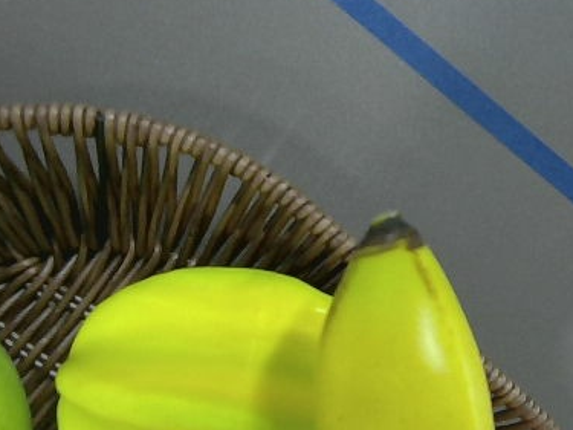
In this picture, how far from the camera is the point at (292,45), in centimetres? 25.2 cm.
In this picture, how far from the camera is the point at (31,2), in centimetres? 24.6 cm.
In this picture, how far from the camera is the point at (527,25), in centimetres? 25.8 cm.
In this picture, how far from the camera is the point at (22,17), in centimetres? 24.5 cm.
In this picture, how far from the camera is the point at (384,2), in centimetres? 25.4 cm.
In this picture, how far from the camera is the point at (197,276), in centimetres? 19.6 cm.
